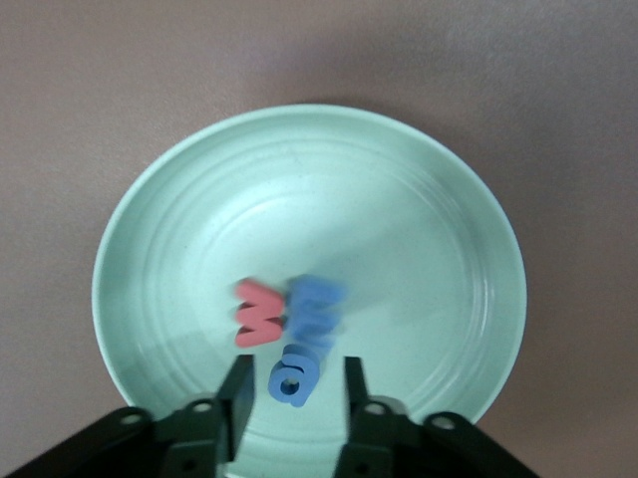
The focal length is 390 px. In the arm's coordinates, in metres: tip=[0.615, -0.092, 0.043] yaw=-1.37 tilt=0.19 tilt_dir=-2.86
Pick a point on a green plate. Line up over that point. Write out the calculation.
Green plate: at (282, 193)
Going straight down, the gripper lands at: (301, 338)
Gap right in the image ≈ -0.006 m
Gap up in the image ≈ 0.078 m
Image right, in the arm's axes = (cos(yaw), sin(yaw)) = (cos(-1.37), sin(-1.37)) = (0.199, -0.980)
Image up, in the arm's axes = (-sin(yaw), cos(yaw)) = (0.980, 0.199)
Move = gap right × image right + gap up × image up = -0.006 × (0.199, -0.980) + 0.078 × (0.980, 0.199) = (0.075, 0.021) m
Goal = tip + move = (0.615, -0.092) + (0.075, 0.021) = (0.690, -0.071) m
Distance to move = √(0.075² + 0.021²) = 0.078 m
Lined up already (within 0.02 m)? 0.078 ≥ 0.02, so no
